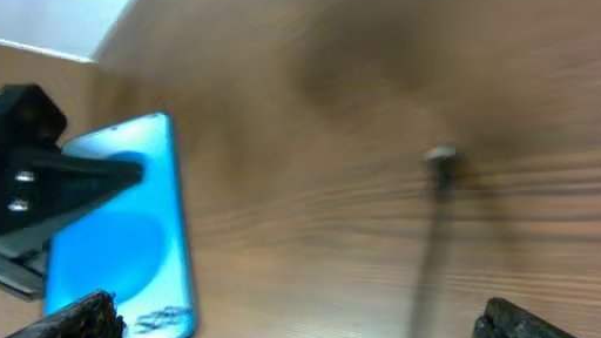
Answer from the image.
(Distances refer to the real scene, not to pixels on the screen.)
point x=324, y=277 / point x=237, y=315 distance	121 mm
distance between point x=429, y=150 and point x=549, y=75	66 mm
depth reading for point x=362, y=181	244 mm
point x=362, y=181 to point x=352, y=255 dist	48 mm
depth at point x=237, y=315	340 mm
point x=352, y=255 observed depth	244 mm
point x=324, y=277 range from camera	262 mm
